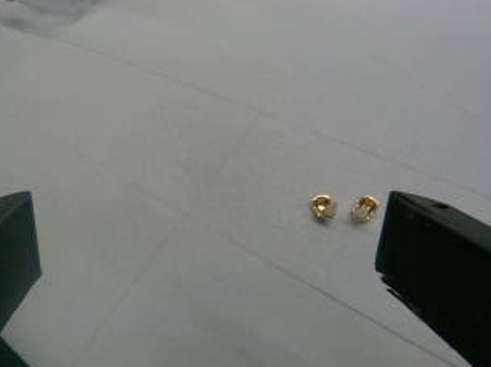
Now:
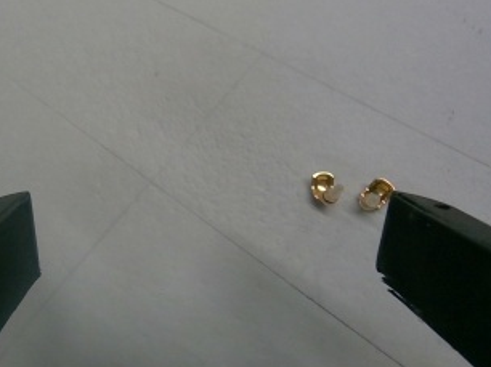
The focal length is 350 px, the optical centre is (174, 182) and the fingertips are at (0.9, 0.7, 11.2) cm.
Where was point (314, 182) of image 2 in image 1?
[315, 203]
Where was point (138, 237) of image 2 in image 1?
[180, 259]
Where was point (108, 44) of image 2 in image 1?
[138, 113]
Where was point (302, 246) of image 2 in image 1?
[312, 253]
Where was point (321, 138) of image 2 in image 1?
[315, 171]
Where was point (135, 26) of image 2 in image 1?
[158, 99]
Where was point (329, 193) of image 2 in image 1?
[328, 209]
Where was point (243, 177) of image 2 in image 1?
[258, 205]
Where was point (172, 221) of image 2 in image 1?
[206, 244]
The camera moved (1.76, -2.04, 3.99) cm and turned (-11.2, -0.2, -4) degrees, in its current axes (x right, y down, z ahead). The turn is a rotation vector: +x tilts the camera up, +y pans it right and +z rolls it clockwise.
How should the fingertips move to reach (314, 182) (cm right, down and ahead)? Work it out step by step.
Match in image 1: (315, 203)
Lens distortion: small
Without the rotation = (315, 203) rotated by (11.2, 0.2, 4) degrees = (318, 144)
Shift in y = 144 - 182 = -38 px
Pixels from centre = 144 - 182 = -38 px
Depth = (focal length · move down - pixels from centre · move ahead) / shift = (350 · (-2.04) - (-38) · 3.99) / (-38) = (-714 - (-151.62)) / (-38) = -562.38 / (-38) = 14.8 cm
Right of the camera = (x - centre x) · depth / focal length = (314 - 174) · 14.8 / 350 = 5.9 cm
Down from the camera = (y - centre y) · depth / focal length = (182 - 182) · 14.8 / 350 = 0.0 cm
Offset = (right, down, depth) - fingertips = (5.9, 0.0, 14.8) - (0.9, 0.7, 11.2) = (5.0, -0.7, 3.6) cm
Between the fingers? no
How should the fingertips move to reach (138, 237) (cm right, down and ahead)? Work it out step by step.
Match in image 1: (180, 259)
Lens distortion: small
Without the rotation = (180, 259) rotated by (11.2, 0.2, 4) degrees = (178, 190)
Shift in y = 190 - 237 = -47 px
Pixels from centre = 190 - 182 = 8 px
Depth = (focal length · move down - pixels from centre · move ahead) / shift = (350 · (-2.04) - 8 · 3.99) / (-47) = (-714 - 31.92) / (-47) = -745.92 / (-47) = 15.9 cm
Right of the camera = (x - centre x) · depth / focal length = (138 - 174) · 15.9 / 350 = -1.6 cm
Down from the camera = (y - centre y) · depth / focal length = (237 - 182) · 15.9 / 350 = 2.5 cm
Offset = (right, down, depth) - fingertips = (-1.6, 2.5, 15.9) - (0.9, 0.7, 11.2) = (-2.5, 1.8, 4.7) cm
Between the fingers? no
